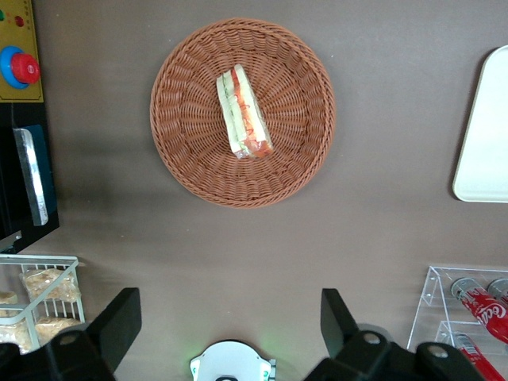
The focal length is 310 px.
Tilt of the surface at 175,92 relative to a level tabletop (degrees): 53
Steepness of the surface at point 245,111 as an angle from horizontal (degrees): 44
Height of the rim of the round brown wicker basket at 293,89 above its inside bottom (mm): 43
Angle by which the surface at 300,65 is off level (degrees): 61
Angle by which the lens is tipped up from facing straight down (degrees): 18
